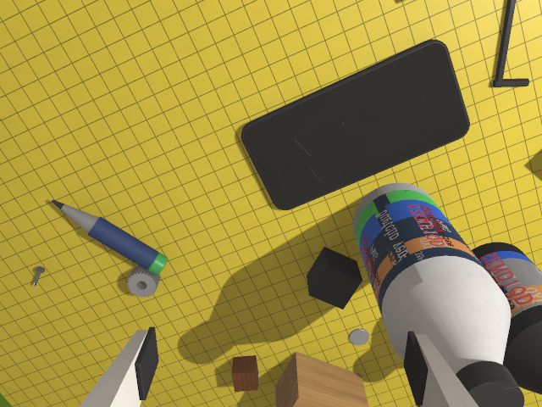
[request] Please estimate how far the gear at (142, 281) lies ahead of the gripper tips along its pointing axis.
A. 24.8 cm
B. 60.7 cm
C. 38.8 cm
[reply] A
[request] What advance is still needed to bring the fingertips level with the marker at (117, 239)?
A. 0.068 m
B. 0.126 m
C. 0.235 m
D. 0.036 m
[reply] C
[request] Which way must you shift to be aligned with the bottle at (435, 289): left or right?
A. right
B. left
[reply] A
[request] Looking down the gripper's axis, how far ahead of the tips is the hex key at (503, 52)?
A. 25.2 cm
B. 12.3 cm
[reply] A
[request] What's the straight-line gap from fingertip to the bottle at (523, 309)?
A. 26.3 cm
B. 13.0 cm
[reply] A
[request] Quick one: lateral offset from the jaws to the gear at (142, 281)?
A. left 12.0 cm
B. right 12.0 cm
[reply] A
